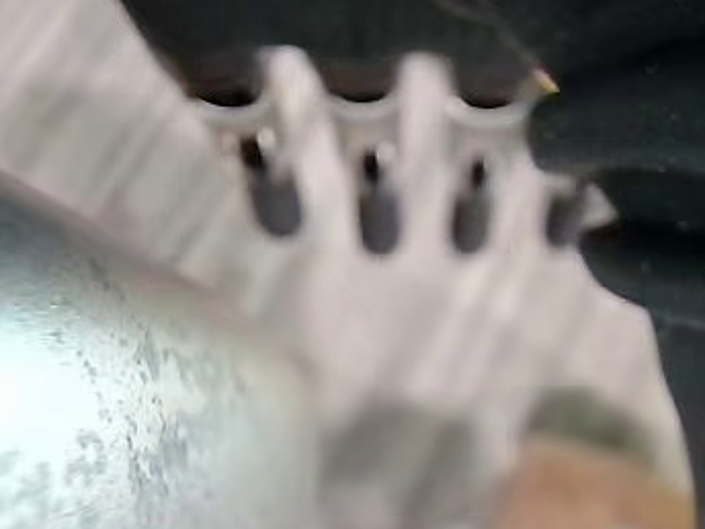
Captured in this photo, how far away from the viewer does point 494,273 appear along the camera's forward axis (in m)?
0.649

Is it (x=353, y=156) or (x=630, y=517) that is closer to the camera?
(x=353, y=156)

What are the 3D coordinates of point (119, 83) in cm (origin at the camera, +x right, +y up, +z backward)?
(-18.8, 14.3, -55.6)

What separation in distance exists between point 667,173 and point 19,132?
1.819 feet

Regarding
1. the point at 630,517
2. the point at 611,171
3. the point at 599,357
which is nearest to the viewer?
the point at 611,171

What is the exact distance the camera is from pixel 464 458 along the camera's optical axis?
61.4 centimetres

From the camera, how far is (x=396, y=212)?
0.157m

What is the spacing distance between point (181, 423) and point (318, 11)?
0.076m

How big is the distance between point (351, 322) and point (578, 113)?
1.739 feet

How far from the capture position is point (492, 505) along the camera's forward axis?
24.43 inches

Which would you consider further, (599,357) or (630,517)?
(599,357)

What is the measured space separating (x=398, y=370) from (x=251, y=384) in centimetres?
47.0

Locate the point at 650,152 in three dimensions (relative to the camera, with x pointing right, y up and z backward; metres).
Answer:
(0.029, 0.011, -0.061)

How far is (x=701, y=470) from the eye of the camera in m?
0.078

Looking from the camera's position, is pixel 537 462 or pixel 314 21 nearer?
pixel 314 21

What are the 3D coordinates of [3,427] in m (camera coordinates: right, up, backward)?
(-0.051, -0.024, -0.092)

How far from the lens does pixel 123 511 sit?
10.3 cm

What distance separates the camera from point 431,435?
0.605 metres

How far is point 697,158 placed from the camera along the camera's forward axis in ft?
0.187

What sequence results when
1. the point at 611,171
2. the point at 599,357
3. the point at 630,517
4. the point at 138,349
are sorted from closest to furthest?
the point at 611,171, the point at 138,349, the point at 630,517, the point at 599,357

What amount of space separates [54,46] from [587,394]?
23.73 inches

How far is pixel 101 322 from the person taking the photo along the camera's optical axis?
0.113m

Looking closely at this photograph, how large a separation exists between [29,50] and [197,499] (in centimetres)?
51.9
